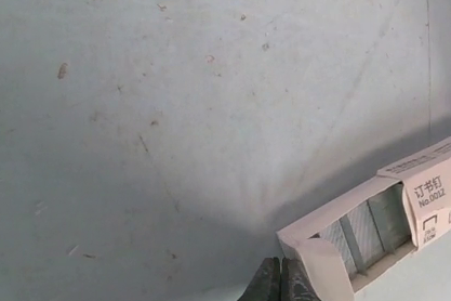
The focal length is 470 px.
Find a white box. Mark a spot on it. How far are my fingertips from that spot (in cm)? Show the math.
Where the fingertips would meet: pixel (279, 270), depth ≈ 14.9 cm
White box: pixel (392, 216), depth ≈ 16.6 cm
Ahead = object depth − fingertip depth = 16.6 − 14.9 = 1.7 cm
Right of the fingertips ≈ 4.0 cm
Down from the fingertips ≈ -1.7 cm
Straight-line distance = √(ahead² + right² + down²) = √(1.7² + 4.0² + (-1.7)²) = 4.7 cm
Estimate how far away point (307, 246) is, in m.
0.14
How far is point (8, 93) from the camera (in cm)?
10.7
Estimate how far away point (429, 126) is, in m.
0.19
